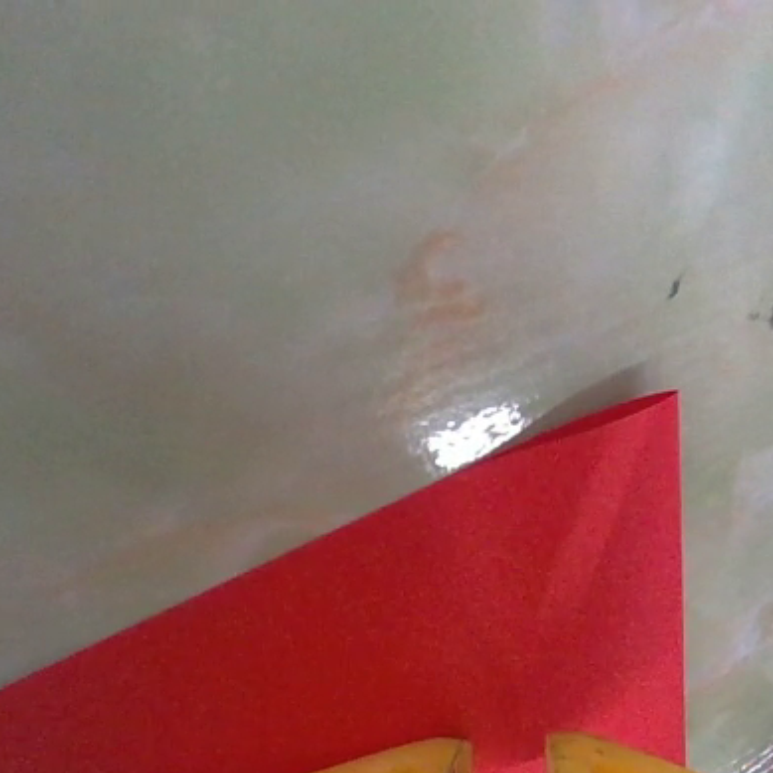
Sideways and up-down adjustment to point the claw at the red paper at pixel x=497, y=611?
left by 0.0 centimeters, up by 1.9 centimeters
